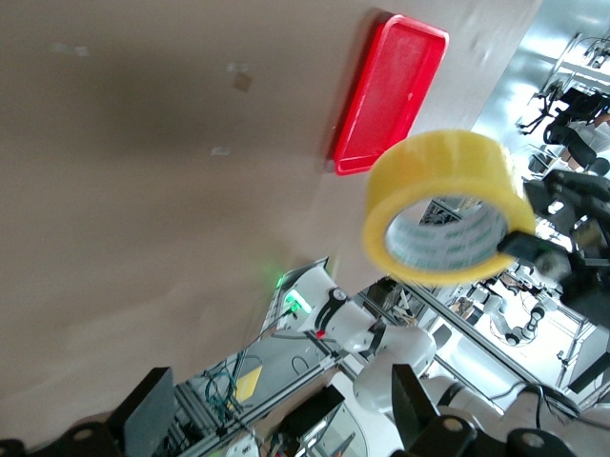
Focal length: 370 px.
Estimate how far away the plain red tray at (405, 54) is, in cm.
77.0
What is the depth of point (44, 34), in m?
0.354
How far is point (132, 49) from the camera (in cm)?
41.4
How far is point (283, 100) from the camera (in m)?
0.621
